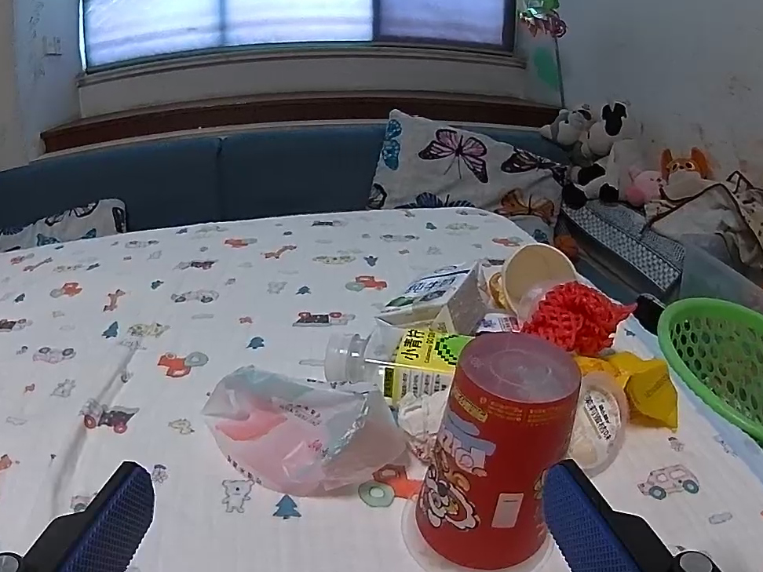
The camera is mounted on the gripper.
Is the pink plastic bag at (304, 439) too big across to fit between gripper fingers set to 1.4 inches?
Answer:
yes
From the camera's viewpoint, does the pink plastic bag at (304, 439) sit closer or farther than the green perforated bin at (739, 360)?
Answer:
closer
Assuming the camera doesn't move, which way should the green perforated bin at (739, 360) be pushed sideways so it sits in the horizontal centre of the image?
Answer:
left
The green perforated bin at (739, 360) is the destination. Which way should the pink plastic bag at (304, 439) be pushed: left or right?
Answer:
right
